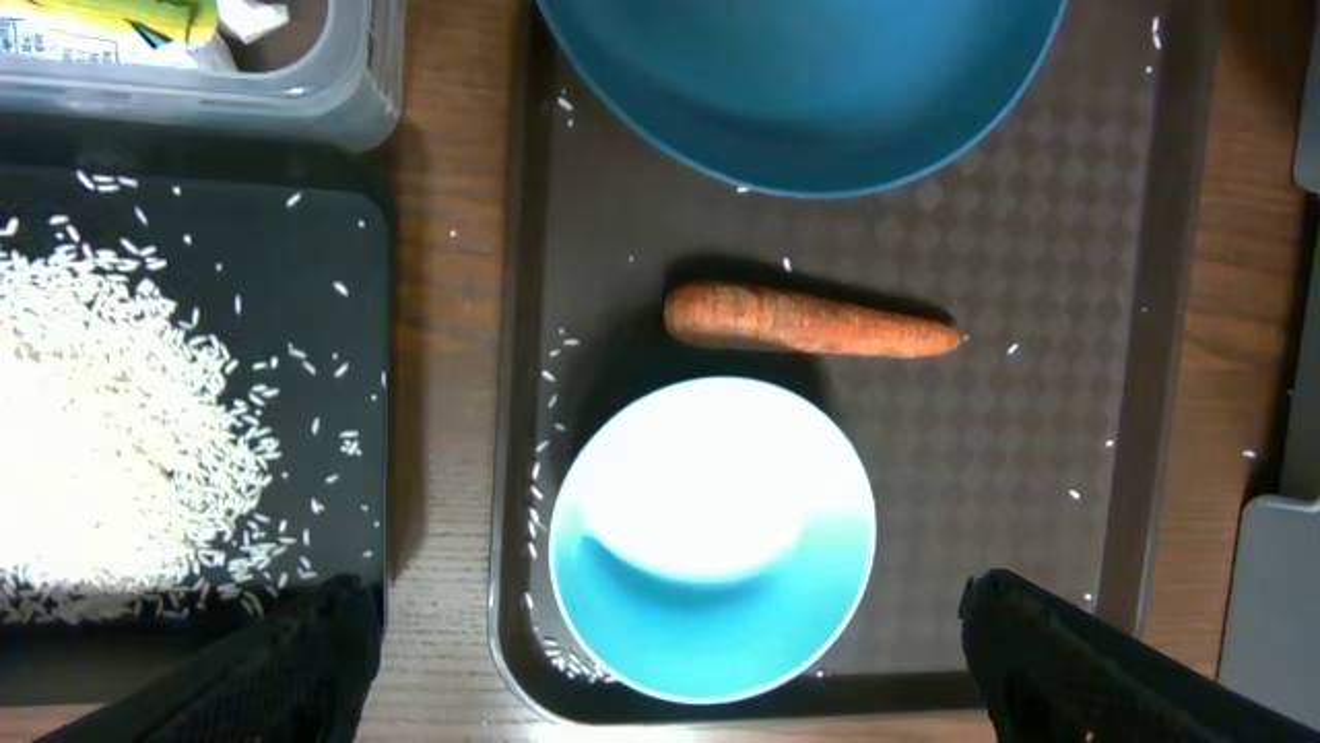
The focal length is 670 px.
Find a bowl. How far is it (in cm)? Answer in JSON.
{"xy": [712, 523], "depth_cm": 28.3}
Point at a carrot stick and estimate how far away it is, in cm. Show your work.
Position in the image: (722, 316)
Endpoints: (811, 351), (815, 297)
Size in the image = sqrt((815 - 811)^2 + (351 - 297)^2) = 54 px
Real size: about 2.1 cm
Distance from the camera = focal length * real size / size in the image = 670 * 2.1 / 54 = 26.1 cm
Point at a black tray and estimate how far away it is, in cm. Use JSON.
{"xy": [1038, 238], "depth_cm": 30.1}
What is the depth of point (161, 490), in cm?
24.9
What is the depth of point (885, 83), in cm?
27.5
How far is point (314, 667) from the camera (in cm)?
8.0
